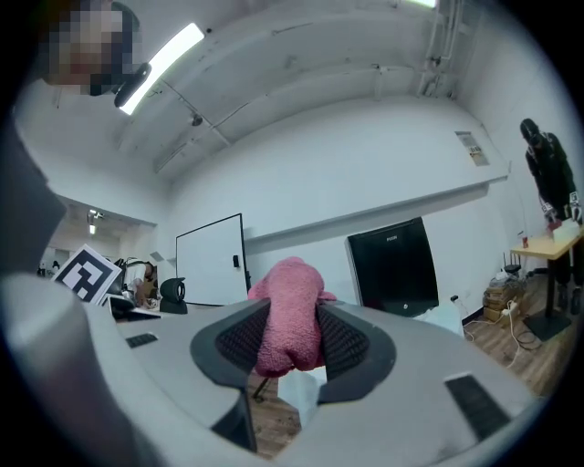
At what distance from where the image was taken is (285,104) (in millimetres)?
1410

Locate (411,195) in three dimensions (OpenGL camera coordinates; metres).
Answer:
(1.060, 0.308, -1.006)

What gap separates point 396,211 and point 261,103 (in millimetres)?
1996

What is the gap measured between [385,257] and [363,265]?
0.367 ft

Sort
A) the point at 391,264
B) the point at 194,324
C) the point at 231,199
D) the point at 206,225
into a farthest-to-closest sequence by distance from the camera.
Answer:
the point at 231,199 → the point at 206,225 → the point at 391,264 → the point at 194,324

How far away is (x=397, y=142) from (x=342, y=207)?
3.242ft

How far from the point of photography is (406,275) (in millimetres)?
521

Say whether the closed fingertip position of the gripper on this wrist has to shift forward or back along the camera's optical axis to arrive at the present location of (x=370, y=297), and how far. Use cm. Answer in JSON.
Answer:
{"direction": "forward", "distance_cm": 45.5}

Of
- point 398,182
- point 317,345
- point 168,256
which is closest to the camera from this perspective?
point 317,345

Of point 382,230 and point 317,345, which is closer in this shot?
point 317,345

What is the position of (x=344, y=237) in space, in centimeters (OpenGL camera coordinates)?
(47.4, -7.5, -124.9)

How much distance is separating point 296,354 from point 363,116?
2.06 meters

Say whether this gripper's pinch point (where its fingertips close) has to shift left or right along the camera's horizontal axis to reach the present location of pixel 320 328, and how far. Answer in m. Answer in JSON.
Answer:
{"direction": "right", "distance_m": 0.027}

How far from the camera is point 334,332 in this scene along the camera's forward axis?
0.07 meters

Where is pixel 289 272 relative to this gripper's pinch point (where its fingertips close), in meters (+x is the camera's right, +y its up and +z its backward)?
(0.003, 0.018, -0.004)

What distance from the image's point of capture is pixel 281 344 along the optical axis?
0.252ft

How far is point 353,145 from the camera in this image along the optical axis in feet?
4.08

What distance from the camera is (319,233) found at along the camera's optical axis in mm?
1326

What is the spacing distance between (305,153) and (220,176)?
1201mm

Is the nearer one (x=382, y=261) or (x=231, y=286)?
(x=382, y=261)

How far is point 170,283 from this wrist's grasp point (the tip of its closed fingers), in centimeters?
100.1

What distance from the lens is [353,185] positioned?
117.7 cm

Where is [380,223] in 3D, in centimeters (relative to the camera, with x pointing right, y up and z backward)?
(80.6, 6.2, -116.6)

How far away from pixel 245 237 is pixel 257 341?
1.40 m

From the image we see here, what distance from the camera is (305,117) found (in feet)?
4.93

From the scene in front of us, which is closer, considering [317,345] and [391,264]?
[317,345]

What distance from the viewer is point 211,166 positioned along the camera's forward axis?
1.85 metres
